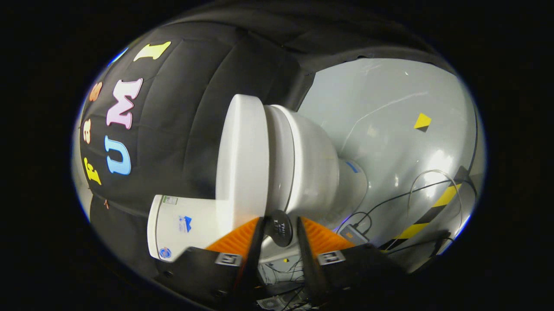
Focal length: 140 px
### Compare the depth of the pale grey floor at pixel (389, 112) and pixel (232, 96); which is closer to the camera?
The pale grey floor at pixel (389, 112)

### depth of the tank at pixel (181, 224)
Give it in inches.
14.0 inches

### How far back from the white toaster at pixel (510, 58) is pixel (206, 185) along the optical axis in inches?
Not in view

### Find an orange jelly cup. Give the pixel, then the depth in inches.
Not visible

